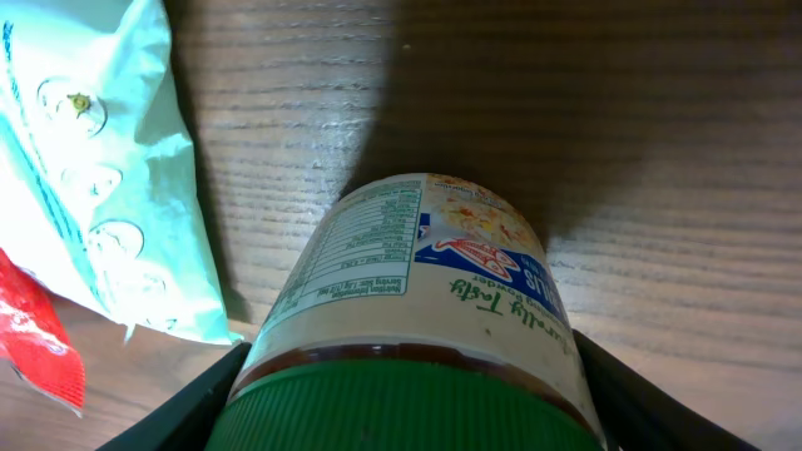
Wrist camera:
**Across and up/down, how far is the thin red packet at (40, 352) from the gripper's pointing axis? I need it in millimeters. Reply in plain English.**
In the gripper's own frame, pointing the fingers straight at the thin red packet at (40, 352) calls for a shift of 129 mm left and 32 mm down.

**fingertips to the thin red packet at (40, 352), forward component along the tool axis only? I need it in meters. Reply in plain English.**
Only counting the approach direction, the thin red packet at (40, 352) is forward of the fingertip plane by 0.041 m.

